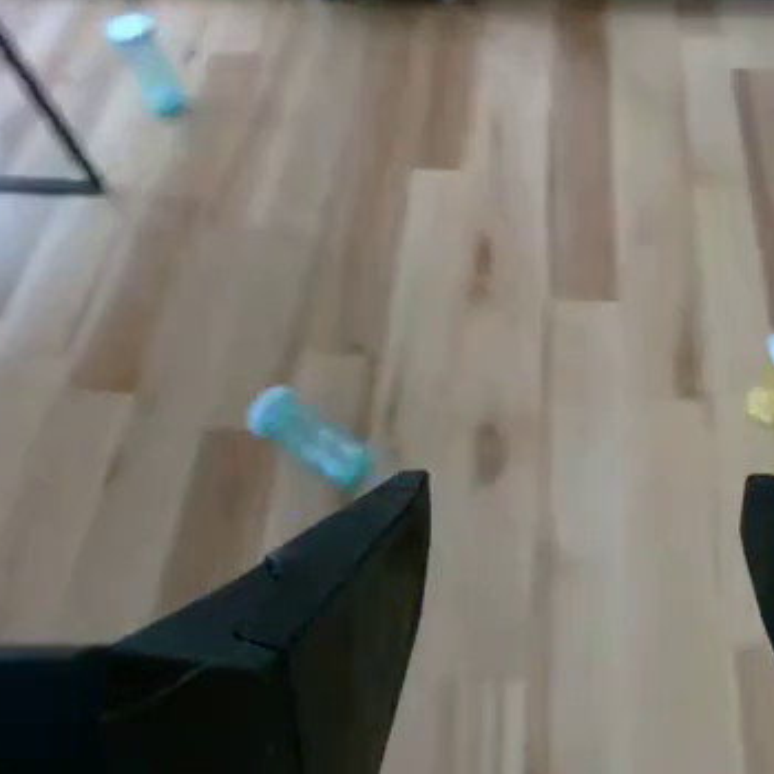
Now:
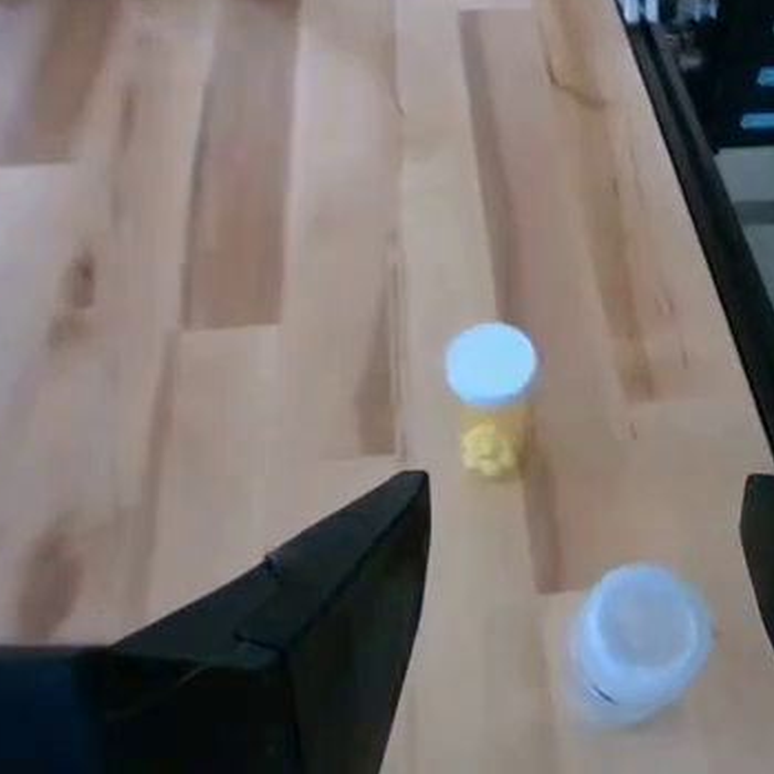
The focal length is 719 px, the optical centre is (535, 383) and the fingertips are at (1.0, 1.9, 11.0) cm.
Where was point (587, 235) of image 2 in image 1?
out of view
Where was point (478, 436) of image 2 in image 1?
[759, 395]
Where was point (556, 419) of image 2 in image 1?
out of view
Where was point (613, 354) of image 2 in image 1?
out of view
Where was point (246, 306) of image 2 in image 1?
[594, 287]
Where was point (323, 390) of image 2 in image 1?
[651, 352]
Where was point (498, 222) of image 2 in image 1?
[767, 243]
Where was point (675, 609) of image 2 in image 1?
out of view
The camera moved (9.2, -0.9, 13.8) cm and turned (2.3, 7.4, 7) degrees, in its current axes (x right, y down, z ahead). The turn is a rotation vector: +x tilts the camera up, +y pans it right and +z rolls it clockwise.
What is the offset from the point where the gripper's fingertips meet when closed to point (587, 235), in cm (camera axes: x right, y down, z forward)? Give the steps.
Match in image 1: out of view, so can't triangulate
Estimated depth ~ 32.5 cm
Right of the camera = (x - centre x) * depth / focal length = (587 - 535) * 32.5 / 719 = 2.4 cm
Down from the camera = (y - centre y) * depth / focal length = (235 - 383) * 32.5 / 719 = -6.7 cm
Offset = (right, down, depth) - fingertips = (2.4, -6.7, 32.5) - (1.0, 1.9, 11.0) = (1.4, -8.6, 21.5) cm
Between the fingers? no
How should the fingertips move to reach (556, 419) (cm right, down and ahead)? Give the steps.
Match in image 1: out of view, so can't triangulate
Estimated depth ~ 27.4 cm
Right of the camera = (x - centre x) * depth / focal length = (556 - 535) * 27.4 / 719 = 0.8 cm
Down from the camera = (y - centre y) * depth / focal length = (419 - 383) * 27.4 / 719 = 1.4 cm
Offset = (right, down, depth) - fingertips = (0.8, 1.4, 27.4) - (1.0, 1.9, 11.0) = (-0.2, -0.5, 16.4) cm
Between the fingers? no
